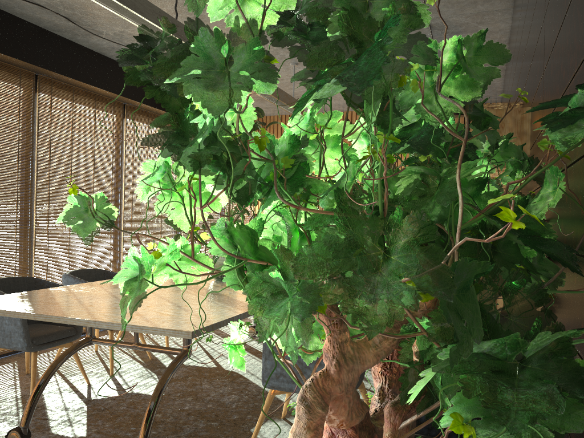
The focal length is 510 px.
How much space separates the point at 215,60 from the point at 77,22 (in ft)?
18.1

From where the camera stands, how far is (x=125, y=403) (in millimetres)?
4069

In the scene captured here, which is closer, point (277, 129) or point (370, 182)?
point (370, 182)

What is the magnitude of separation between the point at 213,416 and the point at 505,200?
3.74m

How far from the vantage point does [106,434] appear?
11.4ft

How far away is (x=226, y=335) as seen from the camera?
21.4 feet

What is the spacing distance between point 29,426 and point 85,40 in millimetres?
4131

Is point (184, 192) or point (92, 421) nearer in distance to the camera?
point (184, 192)

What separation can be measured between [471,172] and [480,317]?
0.32 metres

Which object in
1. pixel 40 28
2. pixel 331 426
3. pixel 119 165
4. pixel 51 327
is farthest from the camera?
pixel 119 165

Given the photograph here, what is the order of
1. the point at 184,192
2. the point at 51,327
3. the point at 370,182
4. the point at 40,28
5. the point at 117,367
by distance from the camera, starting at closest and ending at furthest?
1. the point at 370,182
2. the point at 184,192
3. the point at 51,327
4. the point at 117,367
5. the point at 40,28

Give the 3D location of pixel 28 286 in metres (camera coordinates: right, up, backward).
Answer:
(-2.41, -0.61, -4.62)

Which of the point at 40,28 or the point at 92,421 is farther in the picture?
the point at 40,28

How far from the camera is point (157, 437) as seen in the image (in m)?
3.45

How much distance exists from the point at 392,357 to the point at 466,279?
0.38 m

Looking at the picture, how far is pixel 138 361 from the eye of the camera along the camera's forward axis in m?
5.27

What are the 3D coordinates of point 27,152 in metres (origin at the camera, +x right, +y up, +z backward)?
(-2.89, 0.73, -5.53)

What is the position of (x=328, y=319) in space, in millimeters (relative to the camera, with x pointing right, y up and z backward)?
(48, -132, -665)

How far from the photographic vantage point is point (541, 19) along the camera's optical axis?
6.86ft

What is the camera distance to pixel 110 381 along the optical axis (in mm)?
4597

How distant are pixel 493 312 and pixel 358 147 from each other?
23.3 inches

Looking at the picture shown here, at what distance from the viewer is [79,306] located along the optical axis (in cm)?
320

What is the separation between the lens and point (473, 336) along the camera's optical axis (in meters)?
0.37
